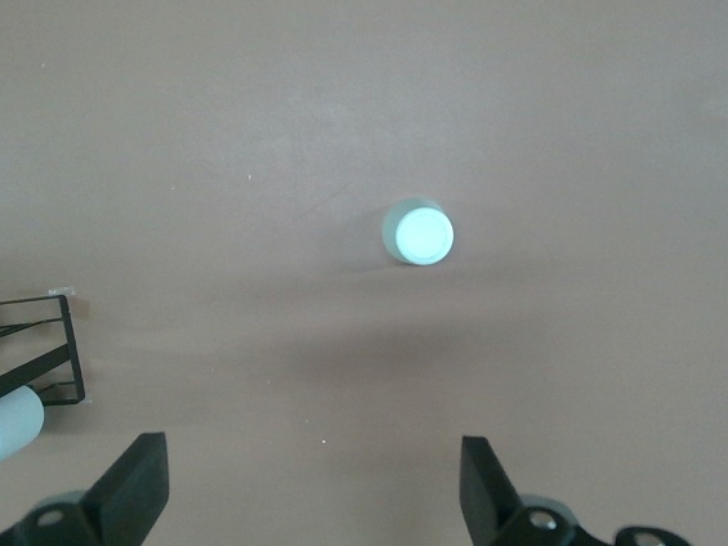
1. Checking: how far is the point at <590, 415> from my camera right now (cm)?
Roughly 60.8 centimeters
2. What distance separates the point at <114, 178> from the camera (cm)?
Roughly 55.2 centimeters
3. Tell me the distance from the camera to the point at <715, 66>. (Unit: cm)
Roughly 54.5 centimeters
4. How far into the scene is the point at <628, 119>, counting from the camera (cm)?
Roughly 55.3 centimeters
5. please estimate depth for the point at <711, 222>
(Unit: cm)
Roughly 57.3 centimeters
6. What is the distance between the camera and the point at <190, 198> (cm)?
Roughly 55.7 centimeters
